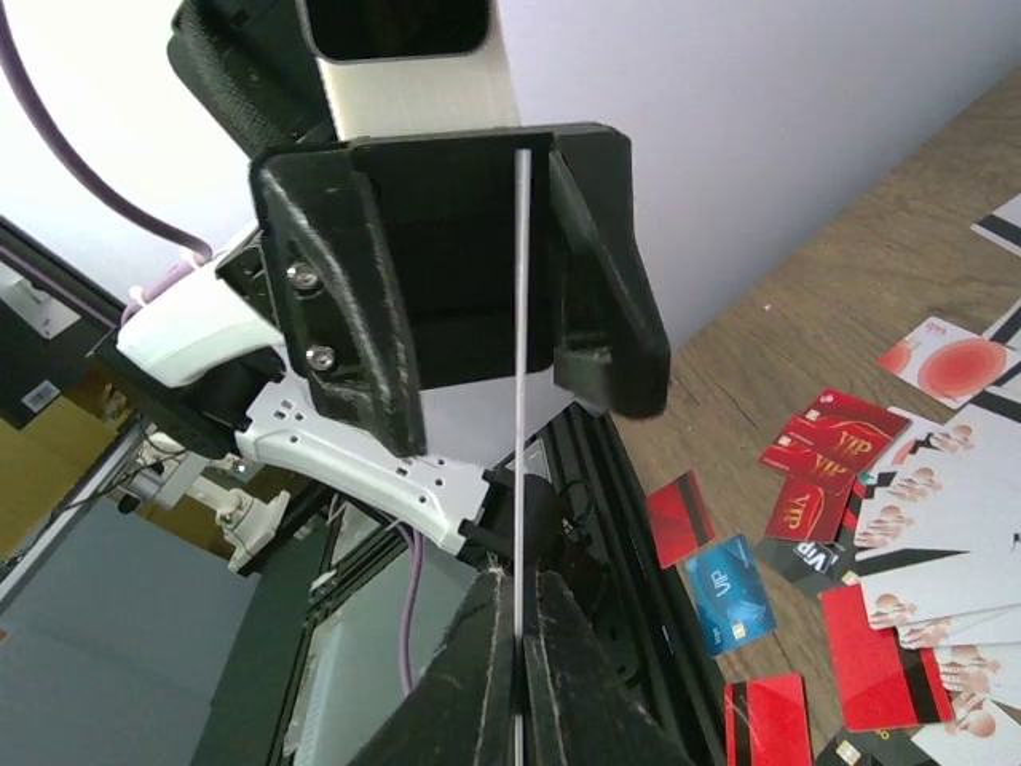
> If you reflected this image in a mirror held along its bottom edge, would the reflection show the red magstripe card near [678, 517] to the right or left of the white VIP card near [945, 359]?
left
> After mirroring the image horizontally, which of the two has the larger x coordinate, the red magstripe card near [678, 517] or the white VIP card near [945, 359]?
the red magstripe card
